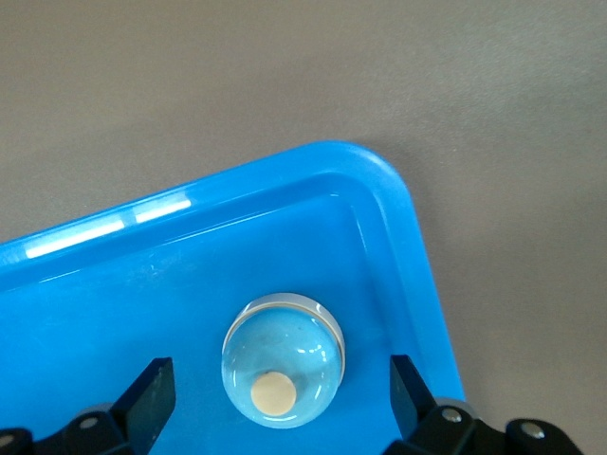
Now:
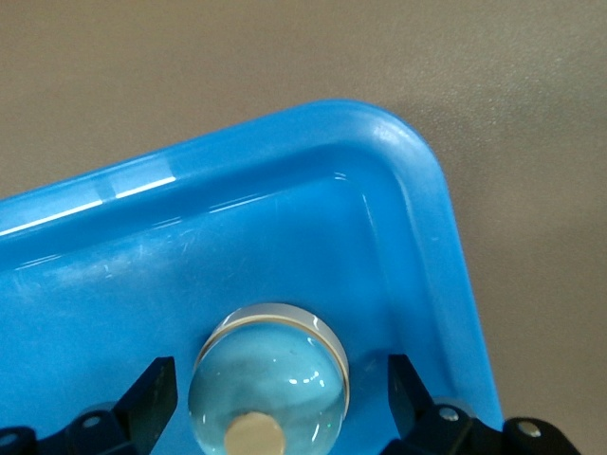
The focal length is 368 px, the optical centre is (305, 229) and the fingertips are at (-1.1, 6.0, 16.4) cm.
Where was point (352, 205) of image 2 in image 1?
[344, 216]
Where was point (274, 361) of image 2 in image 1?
[286, 336]
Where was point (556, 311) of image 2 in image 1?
[506, 296]
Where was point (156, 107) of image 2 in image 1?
[189, 141]
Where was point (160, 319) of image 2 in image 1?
[194, 307]
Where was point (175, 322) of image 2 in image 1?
[206, 309]
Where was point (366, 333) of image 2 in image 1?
[357, 313]
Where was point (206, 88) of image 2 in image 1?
[228, 126]
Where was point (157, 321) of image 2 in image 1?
[189, 309]
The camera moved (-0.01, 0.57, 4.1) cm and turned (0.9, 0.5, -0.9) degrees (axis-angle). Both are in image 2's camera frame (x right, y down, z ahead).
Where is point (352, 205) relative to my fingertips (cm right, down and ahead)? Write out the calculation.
In image 1: (344, 216)
Lens distortion: small
With the camera's turn undone = (344, 216) rotated by (-0.9, -0.5, 0.9) degrees = (341, 222)
Disparity in y = 222 - 205 = 17 px
Pixels from centre = 222 - 229 = -7 px
Depth = (focal length * move down - pixels from centre * move ahead) / disparity = (368 * 0.57 - (-7) * 4.1) / 17 = (209.76 - (-28.7)) / 17 = 238.46 / 17 = 14.0 cm
Right of the camera = (x - centre x) * depth / focal length = (352 - 305) * 14.0 / 368 = 1.8 cm
Down from the camera = (y - centre y) * depth / focal length = (205 - 229) * 14.0 / 368 = -0.9 cm
From the fingertips = (right, down, depth) - fingertips = (1.8, -0.9, 14.0) - (-1.1, 6.0, 16.4) = (2.9, -6.9, -2.4) cm
Would the fingertips close on that exact spot? no
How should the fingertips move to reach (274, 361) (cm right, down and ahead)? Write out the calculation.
In image 1: (286, 336)
Lens distortion: small
With the camera's turn undone = (286, 336) rotated by (-0.9, -0.5, 0.9) degrees = (281, 342)
Disparity in y = 342 - 361 = -19 px
Pixels from centre = 342 - 229 = 113 px
Depth = (focal length * move down - pixels from centre * move ahead) / disparity = (368 * 0.57 - 113 * 4.1) / (-19) = (209.76 - 463.3) / (-19) = -253.54 / (-19) = 13.3 cm
Right of the camera = (x - centre x) * depth / focal length = (274 - 305) * 13.3 / 368 = -1.1 cm
Down from the camera = (y - centre y) * depth / focal length = (361 - 229) * 13.3 / 368 = 4.8 cm
From the fingertips = (right, down, depth) - fingertips = (-1.1, 4.8, 13.3) - (-1.1, 6.0, 16.4) = (0.0, -1.2, -3.1) cm
Would the fingertips close on that exact spot? maybe
